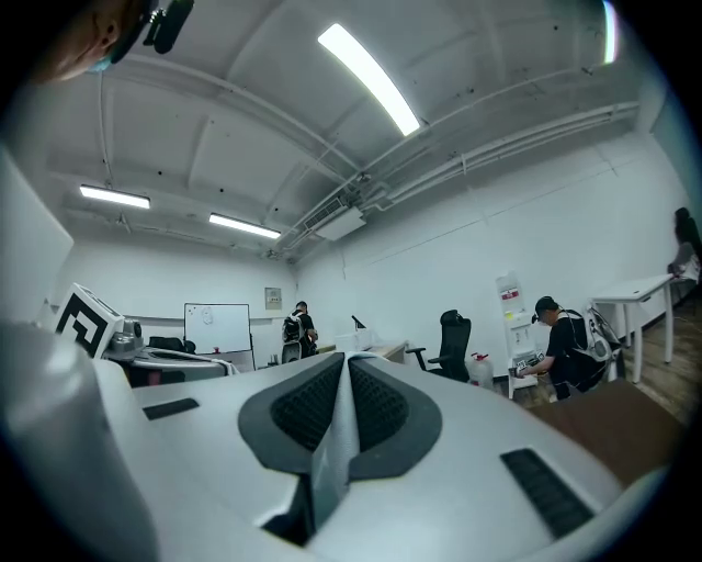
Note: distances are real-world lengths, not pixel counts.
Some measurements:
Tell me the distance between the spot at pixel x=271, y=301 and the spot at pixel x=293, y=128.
3.19 m

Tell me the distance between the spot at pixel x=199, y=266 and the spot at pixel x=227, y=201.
1.36 m

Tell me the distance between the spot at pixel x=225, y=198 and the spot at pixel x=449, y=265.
3.37 m

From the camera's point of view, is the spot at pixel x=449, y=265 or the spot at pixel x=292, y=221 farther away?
It would be the spot at pixel x=292, y=221.

